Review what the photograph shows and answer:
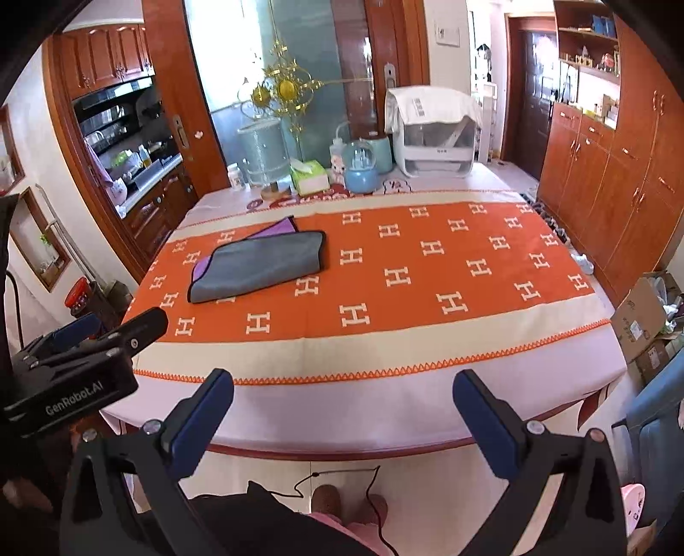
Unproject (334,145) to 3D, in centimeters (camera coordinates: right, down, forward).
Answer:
(-2.9, -49.3, 76.4)

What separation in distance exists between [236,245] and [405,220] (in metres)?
0.424

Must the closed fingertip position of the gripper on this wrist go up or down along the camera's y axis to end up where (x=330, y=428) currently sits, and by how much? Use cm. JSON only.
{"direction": "down", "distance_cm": 14.6}

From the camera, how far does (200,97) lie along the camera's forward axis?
0.636 metres

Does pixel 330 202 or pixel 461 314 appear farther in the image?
pixel 330 202

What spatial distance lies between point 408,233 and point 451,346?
294 millimetres

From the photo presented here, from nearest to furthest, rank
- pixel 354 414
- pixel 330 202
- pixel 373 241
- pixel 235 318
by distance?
pixel 354 414 → pixel 235 318 → pixel 373 241 → pixel 330 202

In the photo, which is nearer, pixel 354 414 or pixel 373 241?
pixel 354 414

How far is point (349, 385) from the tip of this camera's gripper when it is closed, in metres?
0.252

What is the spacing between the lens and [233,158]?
0.861 metres

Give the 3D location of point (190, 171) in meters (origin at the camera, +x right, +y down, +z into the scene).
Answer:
(-0.648, -0.522, 0.882)

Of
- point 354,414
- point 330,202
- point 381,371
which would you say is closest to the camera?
point 354,414

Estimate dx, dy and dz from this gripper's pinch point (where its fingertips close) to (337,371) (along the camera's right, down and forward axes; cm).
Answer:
(-0.9, 7.9, 24.9)

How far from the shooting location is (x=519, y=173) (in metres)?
2.388

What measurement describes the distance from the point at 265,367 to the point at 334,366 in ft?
0.366

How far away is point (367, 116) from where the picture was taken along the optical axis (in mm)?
775

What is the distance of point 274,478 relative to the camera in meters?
0.860

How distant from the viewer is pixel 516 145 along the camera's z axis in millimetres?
2407

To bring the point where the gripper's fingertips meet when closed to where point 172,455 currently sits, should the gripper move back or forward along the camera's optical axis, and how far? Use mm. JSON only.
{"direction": "back", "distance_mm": 67}

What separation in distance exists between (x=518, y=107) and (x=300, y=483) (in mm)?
4032

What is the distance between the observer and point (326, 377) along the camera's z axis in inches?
14.72

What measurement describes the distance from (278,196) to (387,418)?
708mm

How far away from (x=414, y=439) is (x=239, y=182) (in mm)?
956

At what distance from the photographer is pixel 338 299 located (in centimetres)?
47.1

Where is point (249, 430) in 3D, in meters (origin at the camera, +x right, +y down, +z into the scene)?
(-0.137, 0.198, 0.329)

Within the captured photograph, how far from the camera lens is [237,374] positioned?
1.276 ft

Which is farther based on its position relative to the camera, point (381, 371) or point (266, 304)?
point (266, 304)
